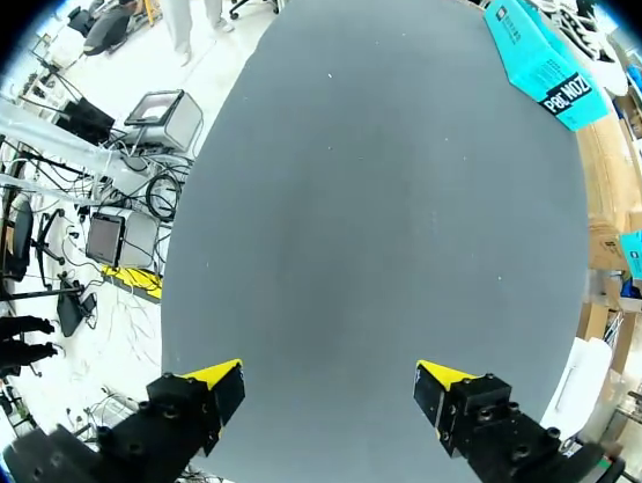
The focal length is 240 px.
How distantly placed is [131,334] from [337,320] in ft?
4.710

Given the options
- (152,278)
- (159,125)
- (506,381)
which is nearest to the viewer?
(506,381)

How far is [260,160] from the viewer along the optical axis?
10.79 inches

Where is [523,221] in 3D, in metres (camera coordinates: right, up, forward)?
(0.296, 0.040, 0.266)

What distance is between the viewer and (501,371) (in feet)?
0.802

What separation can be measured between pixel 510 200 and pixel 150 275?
1325mm

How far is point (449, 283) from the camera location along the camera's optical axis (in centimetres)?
25.8

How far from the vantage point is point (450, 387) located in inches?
2.55

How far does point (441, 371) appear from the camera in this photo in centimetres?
8.0

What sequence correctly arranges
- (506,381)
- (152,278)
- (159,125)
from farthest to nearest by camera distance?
(152,278) → (159,125) → (506,381)

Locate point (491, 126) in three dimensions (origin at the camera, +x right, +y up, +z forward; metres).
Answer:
(0.260, 0.189, 0.281)

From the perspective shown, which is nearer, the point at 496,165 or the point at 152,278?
the point at 496,165

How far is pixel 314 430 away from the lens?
0.241 meters

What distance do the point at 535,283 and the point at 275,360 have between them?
384 millimetres

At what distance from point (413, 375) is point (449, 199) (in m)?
0.221

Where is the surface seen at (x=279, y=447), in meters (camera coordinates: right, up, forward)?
(-0.059, -0.274, 0.237)

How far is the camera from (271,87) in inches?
11.26

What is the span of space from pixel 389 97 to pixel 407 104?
2.7cm

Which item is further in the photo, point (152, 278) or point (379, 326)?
point (152, 278)

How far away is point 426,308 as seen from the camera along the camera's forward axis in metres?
0.255

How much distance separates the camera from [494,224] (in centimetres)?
26.5

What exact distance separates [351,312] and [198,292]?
181 millimetres

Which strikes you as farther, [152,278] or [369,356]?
[152,278]
